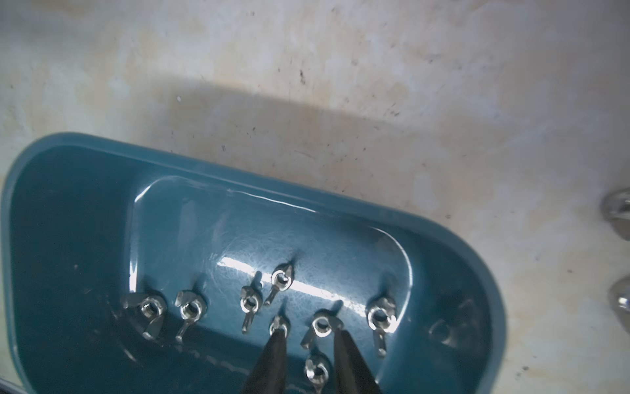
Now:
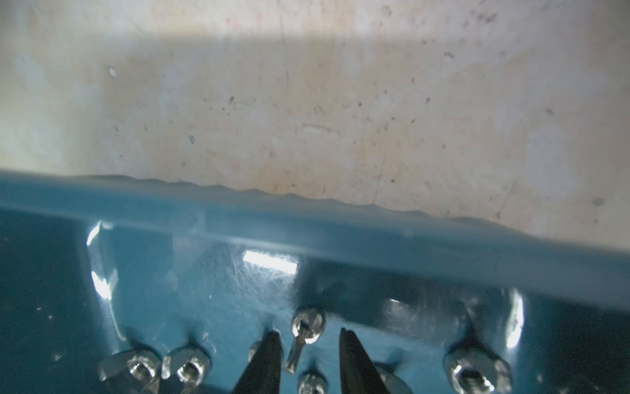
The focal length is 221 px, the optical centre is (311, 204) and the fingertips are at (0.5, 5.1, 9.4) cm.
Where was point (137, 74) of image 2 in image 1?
[196, 103]
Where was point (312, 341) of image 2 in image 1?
[284, 289]
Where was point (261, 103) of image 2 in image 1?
[271, 134]
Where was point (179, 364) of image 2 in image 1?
[185, 303]
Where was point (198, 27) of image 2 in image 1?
[240, 85]
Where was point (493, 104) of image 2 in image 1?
[397, 156]
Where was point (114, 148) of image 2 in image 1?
[167, 144]
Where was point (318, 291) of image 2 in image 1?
[292, 253]
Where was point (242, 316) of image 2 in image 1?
[236, 271]
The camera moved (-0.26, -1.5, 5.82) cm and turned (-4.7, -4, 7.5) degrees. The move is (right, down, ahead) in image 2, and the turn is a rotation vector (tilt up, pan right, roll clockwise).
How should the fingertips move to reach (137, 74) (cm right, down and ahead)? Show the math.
Match in image 1: (196, 103)
Lens distortion: small
Corrected for the turn = (196, 103) rotated by (4.7, 4, -7.5) degrees = (198, 100)
Shift in x = 198 − 137 = 61 px
Pixels from centre = 198 − 311 = -113 px
Depth = (focal length × move right − pixels from centre × move ahead) ÷ shift = (221 × (-0.26) − (-113) × 5.82) ÷ 61 = (-57.46 − (-657.66)) ÷ 61 = 600.2 ÷ 61 = 9.8 cm
Right of the camera ≈ -7.7 cm
Down from the camera ≈ -5.4 cm
From the fingertips = (right, down, depth) − fingertips = (-7.7, -5.4, 9.8) − (0.5, 5.1, 9.4) = (-8.2, -10.5, 0.4) cm
Between the fingers? no
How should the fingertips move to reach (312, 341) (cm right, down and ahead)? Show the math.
Match in image 1: (284, 289)
Lens distortion: small
Corrected for the turn = (284, 289) rotated by (4.7, 4, -7.5) degrees = (310, 270)
Shift in y = 270 − 341 = -71 px
Pixels from centre = 270 − 204 = 66 px
Depth = (focal length × move down − pixels from centre × move ahead) ÷ shift = (221 × (-1.5) − 66 × 5.82) ÷ (-71) = (-331.5 − 384.12) ÷ (-71) = -715.62 ÷ (-71) = 10.1 cm
Right of the camera ≈ 0.1 cm
Down from the camera ≈ 5.9 cm
From the fingertips = (right, down, depth) − fingertips = (0.1, 5.9, 10.1) − (0.5, 5.1, 9.4) = (-0.4, 0.8, 0.7) cm
Between the fingers? yes
